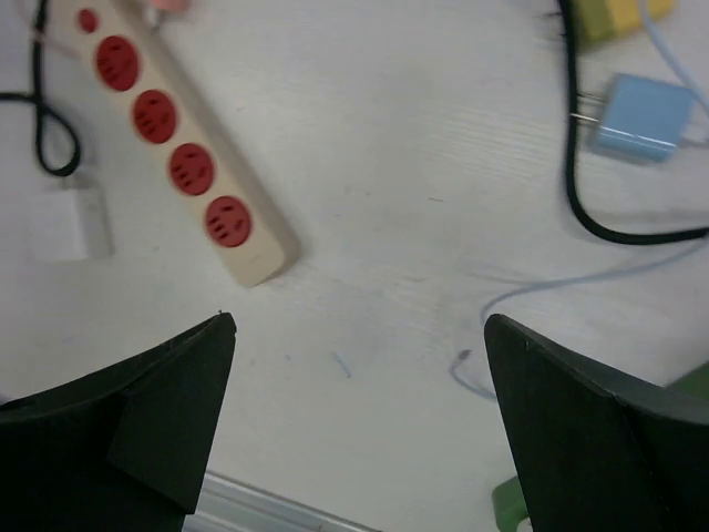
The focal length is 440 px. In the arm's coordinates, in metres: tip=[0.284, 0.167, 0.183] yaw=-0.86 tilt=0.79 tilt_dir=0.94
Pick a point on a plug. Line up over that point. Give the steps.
Plug: at (68, 216)
Spot straight below the gripper: (415, 270)
Error right in the picture ≈ -0.266 m
Error up in the picture ≈ 0.040 m
Picture right, in the arm's axes = (cos(yaw), sin(yaw)) = (cos(-0.86), sin(-0.86)) = (0.652, -0.758)
Picture up, in the arm's axes = (-sin(yaw), cos(yaw)) = (0.758, 0.652)
Move = error right * picture right + error up * picture up = -0.266 * (0.652, -0.758) + 0.040 * (0.758, 0.652) = (-0.143, 0.228) m
Target = tip + move = (0.284, 0.167) + (-0.143, 0.228) = (0.141, 0.395) m
Distance to move = sqrt((-0.143)^2 + 0.228^2) = 0.269 m
Lined up before moving (within 0.02 m)? 0.269 >= 0.02, so no
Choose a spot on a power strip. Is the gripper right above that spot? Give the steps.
Power strip: at (136, 71)
Spot straight below the gripper: (415, 270)
Error right in the picture ≈ -0.190 m
Error up in the picture ≈ 0.140 m
Picture right, in the arm's axes = (cos(yaw), sin(yaw)) = (cos(-0.86), sin(-0.86)) = (0.652, -0.758)
Picture up, in the arm's axes = (-sin(yaw), cos(yaw)) = (0.758, 0.652)
Move = error right * picture right + error up * picture up = -0.190 * (0.652, -0.758) + 0.140 * (0.758, 0.652) = (-0.018, 0.235) m
Target = tip + move = (0.284, 0.167) + (-0.018, 0.235) = (0.266, 0.402) m
Distance to move = sqrt((-0.018)^2 + 0.235^2) = 0.236 m
Lined up (within 0.02 m)? 0.236 >= 0.02, so no
